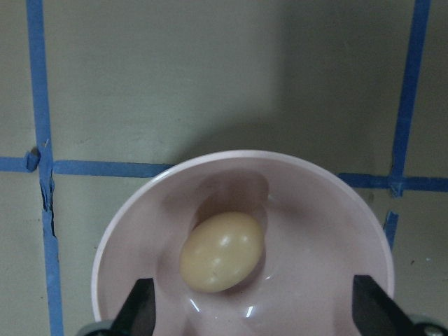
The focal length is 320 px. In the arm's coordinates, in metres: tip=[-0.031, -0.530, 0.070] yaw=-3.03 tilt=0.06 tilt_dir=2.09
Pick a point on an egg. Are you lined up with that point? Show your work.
Egg: at (221, 251)
Going straight down, the gripper lands at: (246, 258)
Error right in the image ≈ -0.015 m
Error up in the image ≈ 0.005 m
Image right, in the arm's axes = (cos(yaw), sin(yaw)) = (cos(-3.03), sin(-3.03)) = (-0.994, -0.111)
Image up, in the arm's axes = (-sin(yaw), cos(yaw)) = (0.111, -0.994)
Move = error right · image right + error up · image up = -0.015 · (-0.994, -0.111) + 0.005 · (0.111, -0.994) = (0.015, -0.003) m
New position = tip + move = (-0.031, -0.530) + (0.015, -0.003) = (-0.016, -0.533) m
Length of the move = √(0.015² + (-0.003)²) = 0.015 m
Lined up (within 0.02 m)? 0.015 < 0.02, so yes
